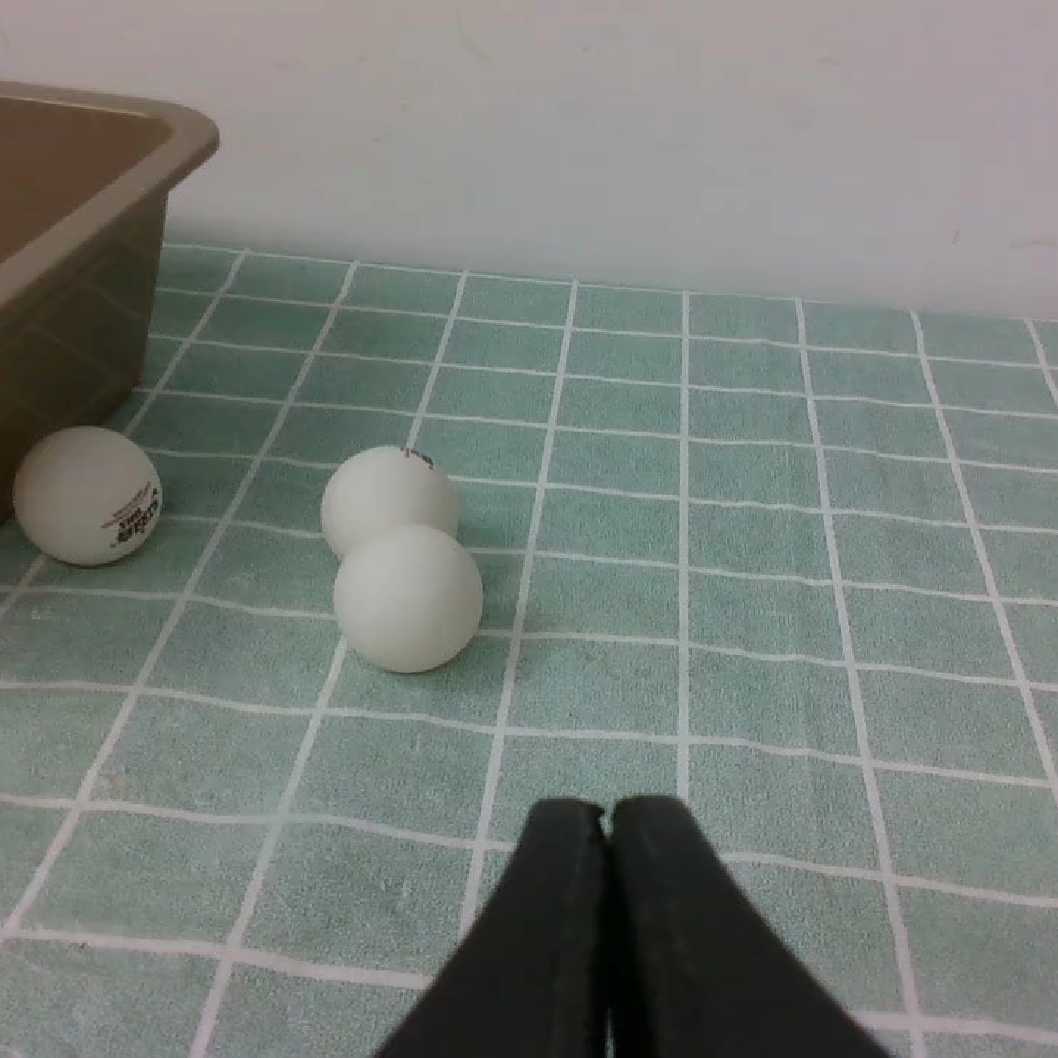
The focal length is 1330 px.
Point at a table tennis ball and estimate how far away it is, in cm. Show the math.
Location: (88, 490)
Edge pixels: (13, 495), (160, 495)
Apparent size = 160 - 13 = 147 px
Actual size ≈ 4.0 cm
Depth = focal length · actual size / apparent size = 1330 · 4.0 / 147 = 36.2 cm
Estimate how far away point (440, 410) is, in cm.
48.6
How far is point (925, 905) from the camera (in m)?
0.305
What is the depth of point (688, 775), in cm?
33.6
